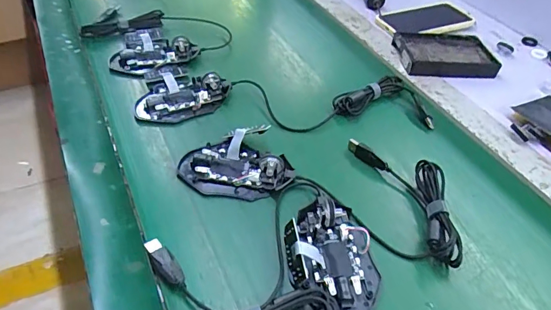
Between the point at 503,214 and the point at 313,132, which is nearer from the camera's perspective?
the point at 503,214

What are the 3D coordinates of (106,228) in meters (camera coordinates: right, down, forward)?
(-0.154, 0.067, 0.381)

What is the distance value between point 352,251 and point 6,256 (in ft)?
3.73

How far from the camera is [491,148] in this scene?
19.66 inches

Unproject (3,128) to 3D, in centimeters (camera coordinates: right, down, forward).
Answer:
(-94.2, -9.3, 145.0)

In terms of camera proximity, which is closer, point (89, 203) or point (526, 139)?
point (89, 203)

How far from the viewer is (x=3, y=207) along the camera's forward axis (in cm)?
124.7

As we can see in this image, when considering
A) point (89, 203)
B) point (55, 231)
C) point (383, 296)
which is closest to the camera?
point (383, 296)

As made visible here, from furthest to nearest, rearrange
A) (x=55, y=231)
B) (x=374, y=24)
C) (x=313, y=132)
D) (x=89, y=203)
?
1. (x=55, y=231)
2. (x=374, y=24)
3. (x=313, y=132)
4. (x=89, y=203)

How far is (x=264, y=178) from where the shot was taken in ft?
1.38

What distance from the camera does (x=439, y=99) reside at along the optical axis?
56.3 centimetres

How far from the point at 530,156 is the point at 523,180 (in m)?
0.05

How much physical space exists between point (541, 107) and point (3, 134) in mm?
1556

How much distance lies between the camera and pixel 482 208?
1.405 feet

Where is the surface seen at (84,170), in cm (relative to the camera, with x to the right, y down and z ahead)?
(-19.5, 1.6, 42.6)

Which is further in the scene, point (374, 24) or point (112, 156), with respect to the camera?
point (374, 24)

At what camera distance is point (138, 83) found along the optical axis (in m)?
0.54

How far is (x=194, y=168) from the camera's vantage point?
428mm

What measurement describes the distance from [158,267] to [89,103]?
25.3 cm

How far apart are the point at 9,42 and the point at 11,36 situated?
0.03 metres

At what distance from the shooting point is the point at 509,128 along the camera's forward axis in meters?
0.52

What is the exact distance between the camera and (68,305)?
1.05m

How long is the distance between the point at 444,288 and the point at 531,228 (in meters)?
0.13
